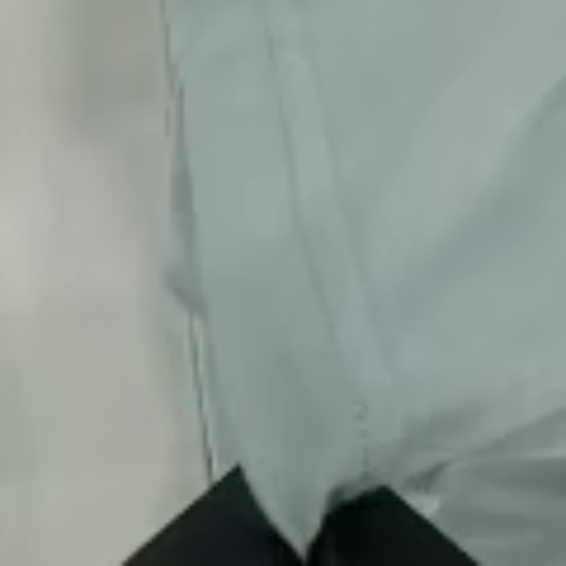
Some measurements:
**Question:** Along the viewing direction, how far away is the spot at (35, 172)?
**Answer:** 22.9 centimeters.

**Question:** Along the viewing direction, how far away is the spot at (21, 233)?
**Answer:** 23.1 centimeters.

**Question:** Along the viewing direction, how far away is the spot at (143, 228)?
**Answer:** 23.3 centimeters.

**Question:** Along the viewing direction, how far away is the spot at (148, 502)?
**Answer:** 25.0 centimeters.

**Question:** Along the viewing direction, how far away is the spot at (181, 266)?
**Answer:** 23.5 centimeters.

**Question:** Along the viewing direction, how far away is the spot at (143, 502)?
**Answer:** 25.0 centimeters.

